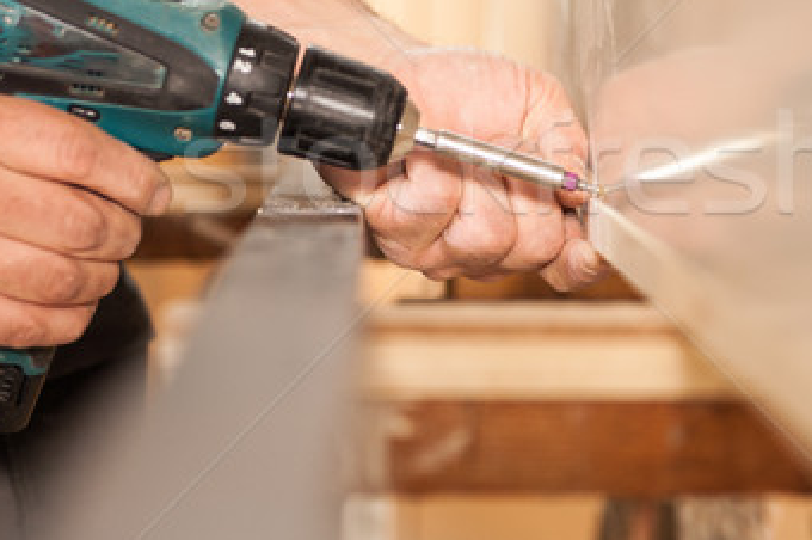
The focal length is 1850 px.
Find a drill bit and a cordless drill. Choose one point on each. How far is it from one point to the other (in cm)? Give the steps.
Drill bit: pixel (502, 161), depth ≈ 71.7 cm
Cordless drill: pixel (146, 103), depth ≈ 66.4 cm
Offset across the image ≈ 12.9 cm
Depth offset = 71.7 - 66.4 = 5.3 cm
Total distance = sqrt(offset across the image^2 + depth offset^2) = sqrt(12.9^2 + 5.3^2) = 13.9 cm
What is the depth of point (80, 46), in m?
0.652
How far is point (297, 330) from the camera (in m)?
1.050
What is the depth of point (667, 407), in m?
1.018
